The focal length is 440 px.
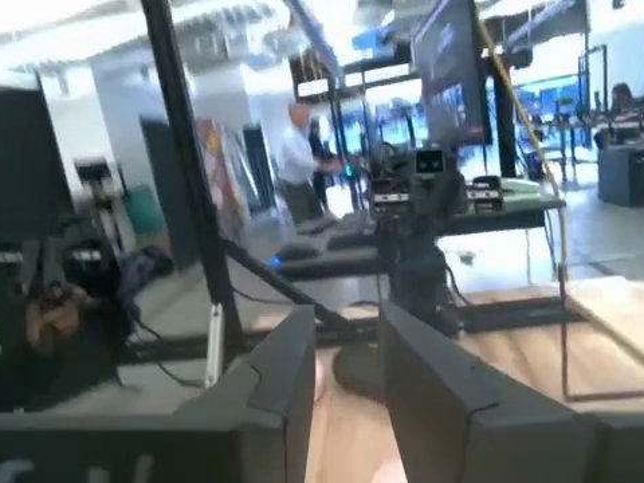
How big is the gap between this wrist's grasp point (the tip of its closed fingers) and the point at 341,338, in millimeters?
699

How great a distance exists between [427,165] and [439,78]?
0.647 metres

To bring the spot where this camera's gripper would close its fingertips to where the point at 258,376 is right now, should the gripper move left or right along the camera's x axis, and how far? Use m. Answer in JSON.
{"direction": "left", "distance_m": 0.018}

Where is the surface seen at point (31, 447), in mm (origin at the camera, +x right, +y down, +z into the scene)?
(-24, 17, 35)

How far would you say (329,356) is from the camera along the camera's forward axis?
75.7 cm

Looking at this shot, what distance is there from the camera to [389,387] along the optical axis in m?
0.096

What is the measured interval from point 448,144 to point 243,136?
11.780 ft

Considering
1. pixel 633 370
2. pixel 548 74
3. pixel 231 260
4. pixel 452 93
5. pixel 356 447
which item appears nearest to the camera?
pixel 356 447

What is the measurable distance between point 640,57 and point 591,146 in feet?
2.823

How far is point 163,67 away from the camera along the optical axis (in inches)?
27.19

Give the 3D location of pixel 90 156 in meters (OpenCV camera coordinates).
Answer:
(-2.210, -0.813, 4.071)

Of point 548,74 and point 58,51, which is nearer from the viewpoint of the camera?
point 58,51

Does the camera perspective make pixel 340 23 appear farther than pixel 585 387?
Yes

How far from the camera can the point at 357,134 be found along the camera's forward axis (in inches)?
172.81

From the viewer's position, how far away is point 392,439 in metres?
0.526

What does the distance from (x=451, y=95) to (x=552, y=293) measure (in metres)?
0.557

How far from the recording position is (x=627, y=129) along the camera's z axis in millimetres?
4179

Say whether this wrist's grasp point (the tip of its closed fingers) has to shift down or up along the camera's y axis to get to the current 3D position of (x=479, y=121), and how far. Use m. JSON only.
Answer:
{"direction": "up", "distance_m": 0.293}

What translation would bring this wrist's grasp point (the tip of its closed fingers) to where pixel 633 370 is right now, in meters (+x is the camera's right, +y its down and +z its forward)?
(0.404, 0.152, 0.468)

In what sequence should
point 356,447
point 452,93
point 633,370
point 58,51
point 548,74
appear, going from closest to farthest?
point 356,447 < point 633,370 < point 452,93 < point 58,51 < point 548,74

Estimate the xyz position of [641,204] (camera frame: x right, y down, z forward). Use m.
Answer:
(2.950, -0.340, 4.047)

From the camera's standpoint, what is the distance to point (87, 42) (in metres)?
3.902

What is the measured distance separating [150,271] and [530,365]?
80.1 cm

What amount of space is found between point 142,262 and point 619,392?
90.2 cm

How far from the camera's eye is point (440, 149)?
626mm

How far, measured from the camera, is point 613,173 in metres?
4.187

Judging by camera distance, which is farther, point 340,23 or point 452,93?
point 340,23
